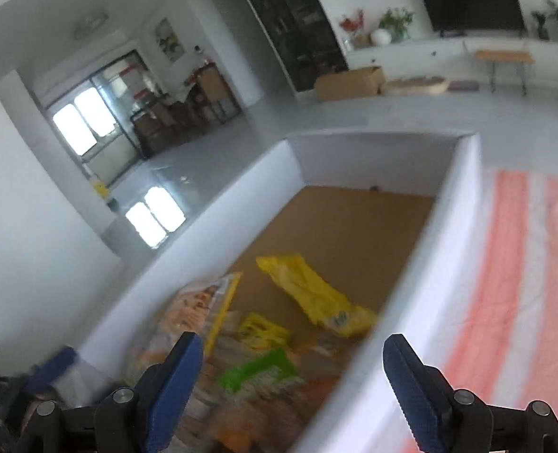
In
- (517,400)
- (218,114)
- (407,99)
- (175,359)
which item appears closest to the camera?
(175,359)

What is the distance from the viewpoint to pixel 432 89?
6.122ft

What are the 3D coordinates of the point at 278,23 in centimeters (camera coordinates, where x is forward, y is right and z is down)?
(260.8, -2.5, -220.5)

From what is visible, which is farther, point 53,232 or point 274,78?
point 274,78

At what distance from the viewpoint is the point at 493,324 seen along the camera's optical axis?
0.20 metres

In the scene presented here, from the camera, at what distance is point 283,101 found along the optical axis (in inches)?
131.56

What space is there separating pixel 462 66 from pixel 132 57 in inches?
187.48

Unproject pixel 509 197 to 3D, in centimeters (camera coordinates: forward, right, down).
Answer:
(29.6, 30.1, -4.8)

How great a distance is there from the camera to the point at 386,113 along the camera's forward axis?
1907mm

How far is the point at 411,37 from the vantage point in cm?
203.0

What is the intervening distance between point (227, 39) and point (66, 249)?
11.156ft

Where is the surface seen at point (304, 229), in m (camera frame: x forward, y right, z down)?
(0.404, 0.035, 0.004)

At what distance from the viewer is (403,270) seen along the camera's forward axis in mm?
284

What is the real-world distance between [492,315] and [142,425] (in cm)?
28.1

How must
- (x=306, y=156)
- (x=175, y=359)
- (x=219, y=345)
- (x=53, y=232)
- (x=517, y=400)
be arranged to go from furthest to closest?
1. (x=53, y=232)
2. (x=306, y=156)
3. (x=219, y=345)
4. (x=517, y=400)
5. (x=175, y=359)

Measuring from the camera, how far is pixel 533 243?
0.23m

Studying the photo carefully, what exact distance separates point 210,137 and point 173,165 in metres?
0.56

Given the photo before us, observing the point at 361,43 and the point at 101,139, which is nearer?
the point at 361,43

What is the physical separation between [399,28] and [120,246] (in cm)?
306.5

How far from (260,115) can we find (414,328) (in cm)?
334.5

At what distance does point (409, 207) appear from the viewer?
1.148ft

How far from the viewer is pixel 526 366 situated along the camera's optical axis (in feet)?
0.52

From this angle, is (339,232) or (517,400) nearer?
(517,400)
